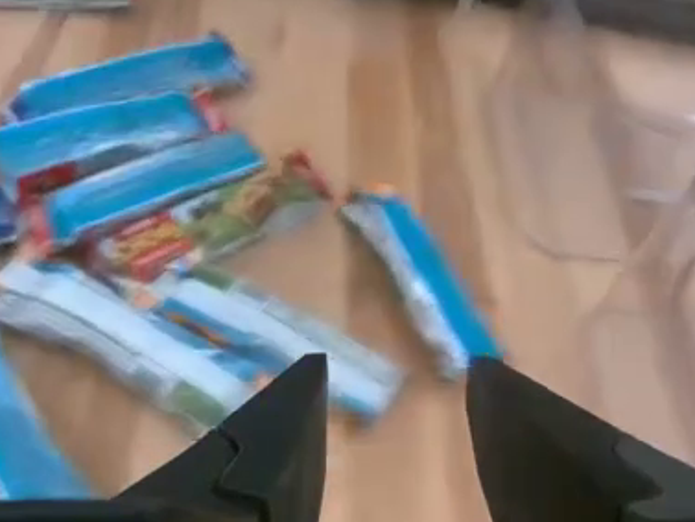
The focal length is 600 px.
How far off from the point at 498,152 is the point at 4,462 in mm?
317

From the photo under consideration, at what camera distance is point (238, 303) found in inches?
10.43

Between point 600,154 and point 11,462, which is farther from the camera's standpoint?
point 600,154

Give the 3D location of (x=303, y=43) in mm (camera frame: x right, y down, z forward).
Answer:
(-30, -147, 407)

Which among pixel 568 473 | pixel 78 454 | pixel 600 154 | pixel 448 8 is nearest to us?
pixel 568 473

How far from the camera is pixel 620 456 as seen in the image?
6.7 cm

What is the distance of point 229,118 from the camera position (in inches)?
13.89

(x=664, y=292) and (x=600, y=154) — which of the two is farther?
(x=600, y=154)

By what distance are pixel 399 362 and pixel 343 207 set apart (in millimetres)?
92

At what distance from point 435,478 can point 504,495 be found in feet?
0.603

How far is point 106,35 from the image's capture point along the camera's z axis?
0.369 m

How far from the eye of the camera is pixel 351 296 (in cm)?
30.3

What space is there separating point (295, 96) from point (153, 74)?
0.282ft

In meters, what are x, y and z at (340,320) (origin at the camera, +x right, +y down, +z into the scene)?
(-0.004, 0.029, 0.294)

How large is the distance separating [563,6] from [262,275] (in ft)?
0.727

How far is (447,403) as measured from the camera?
11.07 inches

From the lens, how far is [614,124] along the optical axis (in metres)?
0.433

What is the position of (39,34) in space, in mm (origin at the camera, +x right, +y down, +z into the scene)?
(-184, -136, 358)

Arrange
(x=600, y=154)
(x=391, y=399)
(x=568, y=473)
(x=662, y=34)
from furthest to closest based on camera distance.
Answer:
(x=662, y=34) → (x=600, y=154) → (x=391, y=399) → (x=568, y=473)

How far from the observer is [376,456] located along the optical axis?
259 mm

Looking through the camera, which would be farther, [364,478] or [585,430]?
[364,478]

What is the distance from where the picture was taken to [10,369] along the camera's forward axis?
9.39 inches

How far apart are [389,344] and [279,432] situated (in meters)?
0.221
